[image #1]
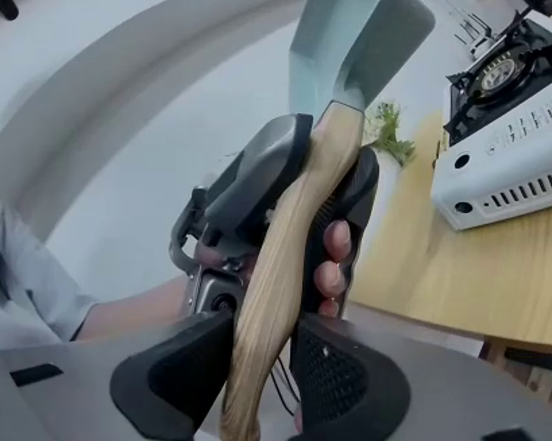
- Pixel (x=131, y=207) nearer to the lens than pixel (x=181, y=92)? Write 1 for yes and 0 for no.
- 1
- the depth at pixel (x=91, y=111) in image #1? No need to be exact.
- about 344 mm
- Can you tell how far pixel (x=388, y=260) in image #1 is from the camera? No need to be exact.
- about 353 mm
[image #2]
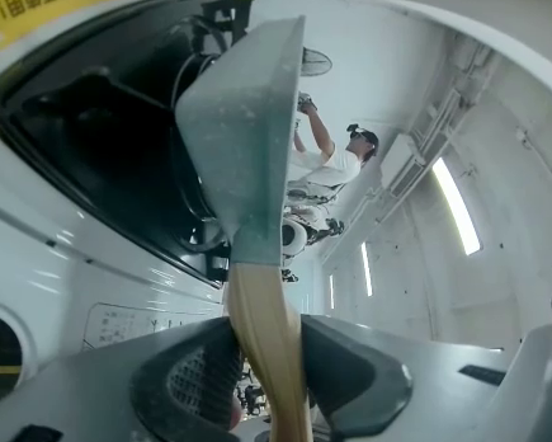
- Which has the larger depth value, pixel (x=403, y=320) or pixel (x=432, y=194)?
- pixel (x=403, y=320)
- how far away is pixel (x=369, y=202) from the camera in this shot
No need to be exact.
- about 3837 mm
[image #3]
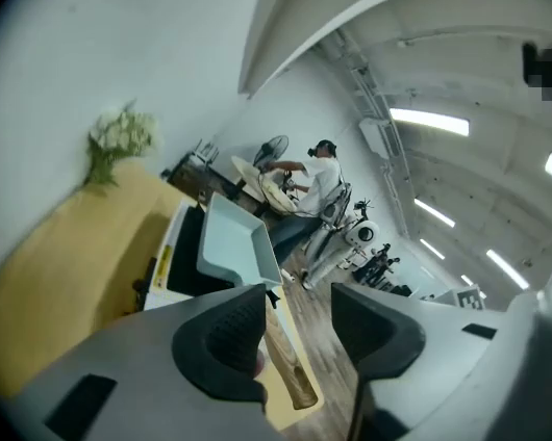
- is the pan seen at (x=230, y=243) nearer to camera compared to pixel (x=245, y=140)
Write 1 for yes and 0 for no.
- 1
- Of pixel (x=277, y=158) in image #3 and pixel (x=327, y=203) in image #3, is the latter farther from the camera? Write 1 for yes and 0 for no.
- 0
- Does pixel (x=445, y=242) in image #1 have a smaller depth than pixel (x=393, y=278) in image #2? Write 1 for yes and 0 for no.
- 1
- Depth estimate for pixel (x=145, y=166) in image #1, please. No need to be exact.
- about 367 mm
